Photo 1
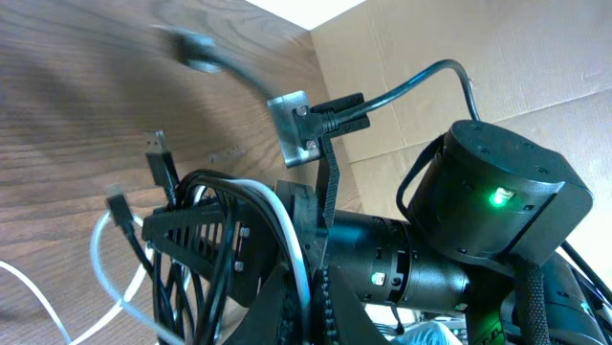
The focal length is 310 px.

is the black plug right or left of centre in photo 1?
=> Left.
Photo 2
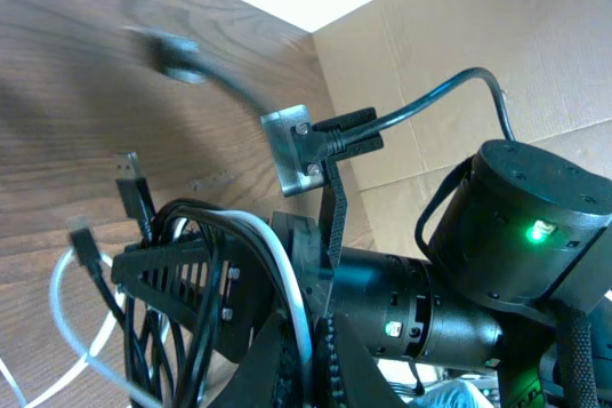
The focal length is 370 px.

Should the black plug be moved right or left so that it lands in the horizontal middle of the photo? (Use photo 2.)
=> Right.
